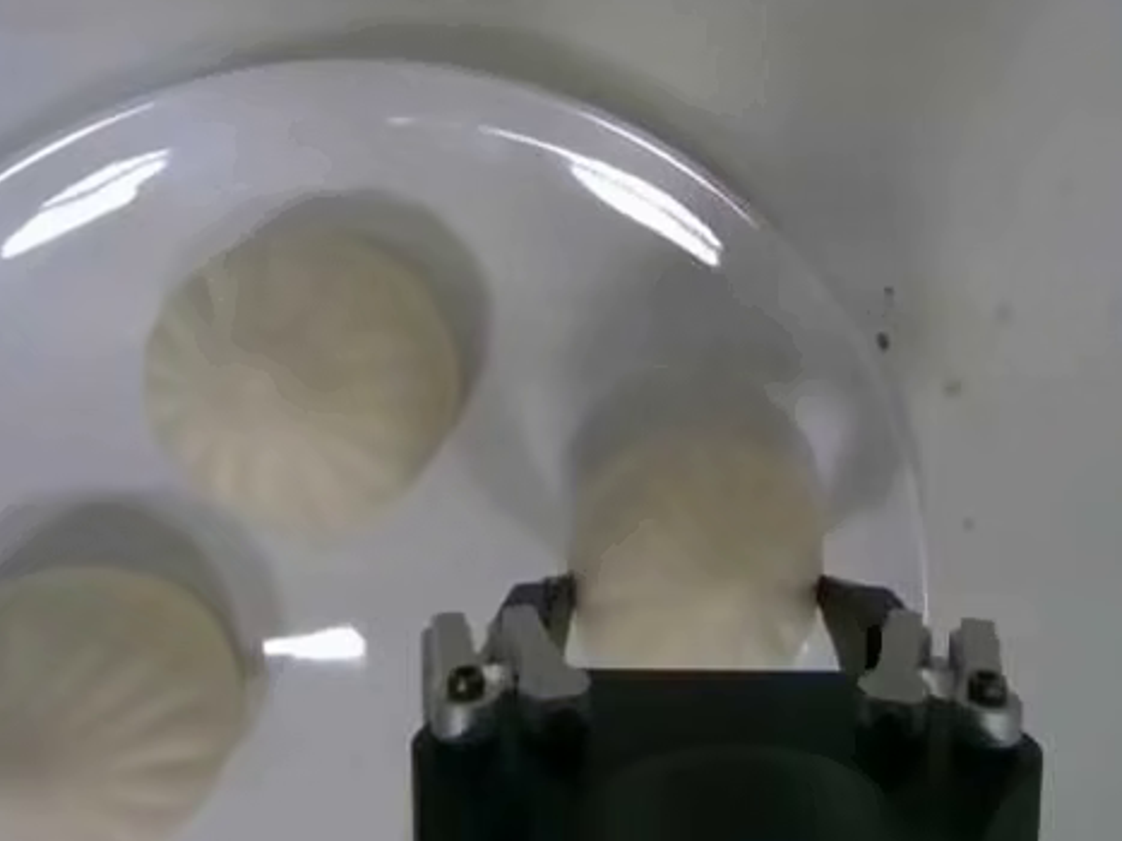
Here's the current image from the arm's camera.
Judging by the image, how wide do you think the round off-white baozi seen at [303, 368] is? approximately 8.1 centimeters
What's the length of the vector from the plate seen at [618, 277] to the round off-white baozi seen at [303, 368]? approximately 9.3 centimeters
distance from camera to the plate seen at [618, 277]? approximately 24.0 centimeters
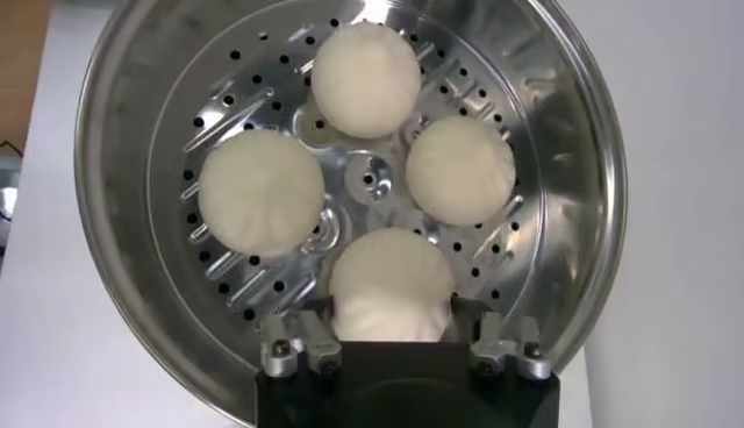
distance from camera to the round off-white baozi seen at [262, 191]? approximately 21.5 centimeters
